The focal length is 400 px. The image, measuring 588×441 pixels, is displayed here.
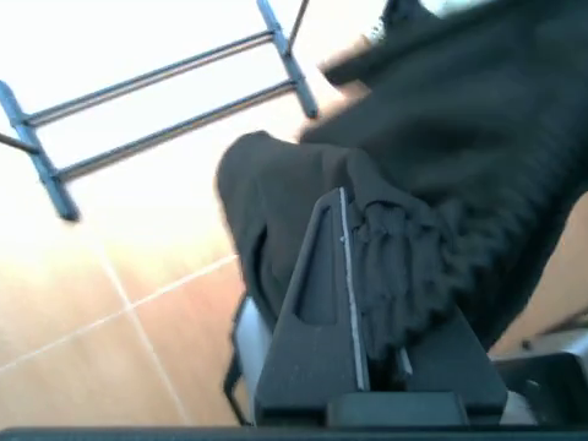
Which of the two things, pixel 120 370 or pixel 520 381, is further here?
pixel 120 370

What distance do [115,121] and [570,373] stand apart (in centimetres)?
111.8

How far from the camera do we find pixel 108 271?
108.3 cm

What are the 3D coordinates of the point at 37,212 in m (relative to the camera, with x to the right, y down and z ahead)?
(-0.646, -0.020, 1.058)

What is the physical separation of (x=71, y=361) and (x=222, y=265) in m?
0.45

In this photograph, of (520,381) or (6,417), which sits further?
(6,417)

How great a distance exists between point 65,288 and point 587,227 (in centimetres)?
163.1

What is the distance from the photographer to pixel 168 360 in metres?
1.11

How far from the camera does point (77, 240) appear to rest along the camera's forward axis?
3.517ft

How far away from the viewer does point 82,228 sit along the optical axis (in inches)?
42.26

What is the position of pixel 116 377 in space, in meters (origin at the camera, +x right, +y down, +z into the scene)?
(-0.465, 0.416, 1.087)

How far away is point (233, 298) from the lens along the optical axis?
1.13 metres

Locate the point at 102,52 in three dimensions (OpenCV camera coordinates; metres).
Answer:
(-0.504, -0.445, 1.091)

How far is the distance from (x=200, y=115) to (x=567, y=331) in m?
0.99

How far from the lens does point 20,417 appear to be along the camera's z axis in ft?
3.46

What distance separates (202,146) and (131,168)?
193 millimetres

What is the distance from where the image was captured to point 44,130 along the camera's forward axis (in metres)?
1.07

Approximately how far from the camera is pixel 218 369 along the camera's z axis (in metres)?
1.13

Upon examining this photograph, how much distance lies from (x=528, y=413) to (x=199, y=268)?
2.930 feet

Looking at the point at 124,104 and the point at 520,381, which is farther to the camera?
the point at 124,104

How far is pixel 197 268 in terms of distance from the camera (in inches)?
44.07
